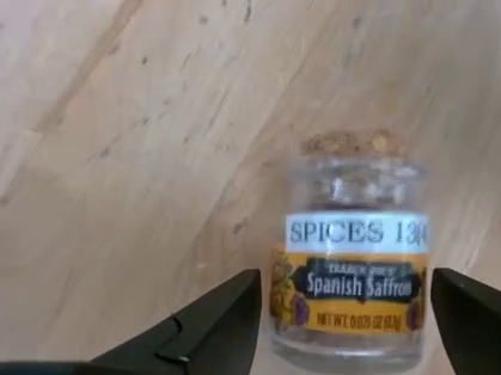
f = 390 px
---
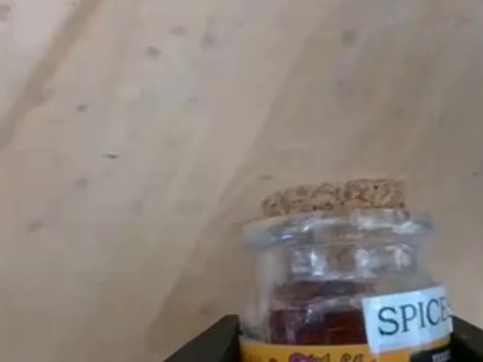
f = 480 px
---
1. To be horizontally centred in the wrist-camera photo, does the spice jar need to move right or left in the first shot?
Left
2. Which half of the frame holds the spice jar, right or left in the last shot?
Right
